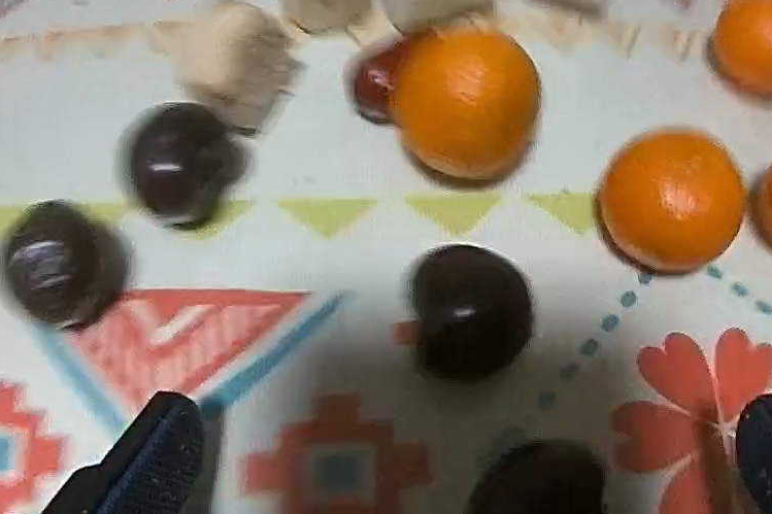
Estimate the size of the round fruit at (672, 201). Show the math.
True span ≈ 3.2 cm
Edge pixels: (640, 137), (703, 264)
Apparent span = √((703 - 640)² + (264 - 137)²) = 142 px
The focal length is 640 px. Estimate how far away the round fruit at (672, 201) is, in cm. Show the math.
Distance from the camera = focal length × true span / apparent span = 640 × 3.2 / 142 = 14.4 cm
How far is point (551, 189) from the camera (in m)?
0.159
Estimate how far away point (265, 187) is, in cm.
14.8
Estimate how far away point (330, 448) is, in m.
0.116
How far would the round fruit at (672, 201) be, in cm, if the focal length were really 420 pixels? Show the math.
Distance from the camera = focal length × true span / apparent span = 420 × 3.2 / 142 = 9.5 cm
